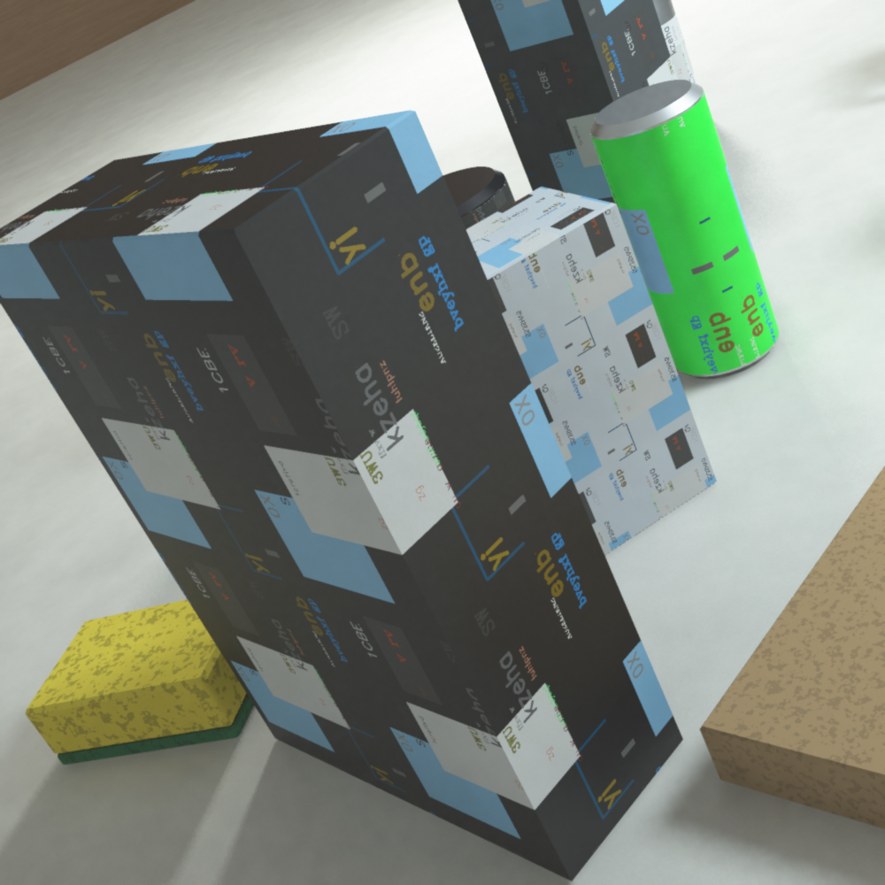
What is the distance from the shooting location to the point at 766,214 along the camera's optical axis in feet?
2.422

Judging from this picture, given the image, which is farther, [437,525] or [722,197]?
[722,197]

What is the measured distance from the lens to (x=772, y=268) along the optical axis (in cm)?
67.5

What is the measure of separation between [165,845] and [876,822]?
261 millimetres

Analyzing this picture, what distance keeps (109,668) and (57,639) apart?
12.9 centimetres

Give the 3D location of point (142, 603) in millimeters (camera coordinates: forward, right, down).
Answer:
(641, -155, 83)

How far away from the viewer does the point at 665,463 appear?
1.676 feet

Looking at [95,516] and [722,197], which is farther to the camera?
[95,516]

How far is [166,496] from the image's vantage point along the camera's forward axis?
41.2cm

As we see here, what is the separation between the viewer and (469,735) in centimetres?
36.2

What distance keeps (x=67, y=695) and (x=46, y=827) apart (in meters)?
0.054

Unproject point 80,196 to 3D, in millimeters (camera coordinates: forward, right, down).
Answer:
(394, -115, -78)

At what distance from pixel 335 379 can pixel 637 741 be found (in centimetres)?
16.7

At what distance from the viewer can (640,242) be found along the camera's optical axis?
0.572 metres

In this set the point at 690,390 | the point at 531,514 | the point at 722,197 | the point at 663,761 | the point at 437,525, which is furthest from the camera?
the point at 690,390

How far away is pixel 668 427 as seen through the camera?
0.506 meters

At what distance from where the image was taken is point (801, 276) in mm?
653

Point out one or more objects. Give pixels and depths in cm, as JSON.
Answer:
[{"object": "box", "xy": [350, 471], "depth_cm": 31.1}]
